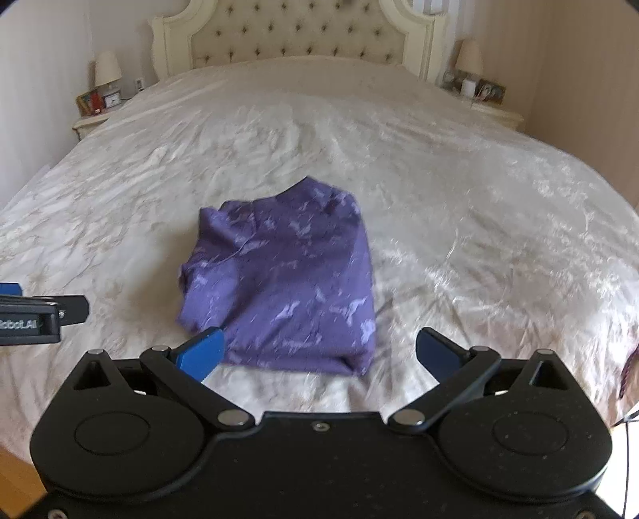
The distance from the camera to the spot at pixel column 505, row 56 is 1.234 m.
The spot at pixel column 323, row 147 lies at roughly 0.696 m from the camera.
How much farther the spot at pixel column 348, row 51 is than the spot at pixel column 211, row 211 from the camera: 0.943 m.
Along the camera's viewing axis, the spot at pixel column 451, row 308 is 0.337 m out.
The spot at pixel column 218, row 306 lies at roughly 0.283 m from the camera.
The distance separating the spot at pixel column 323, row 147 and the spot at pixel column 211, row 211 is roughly 0.413 m.
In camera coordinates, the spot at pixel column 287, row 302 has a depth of 0.286 m.
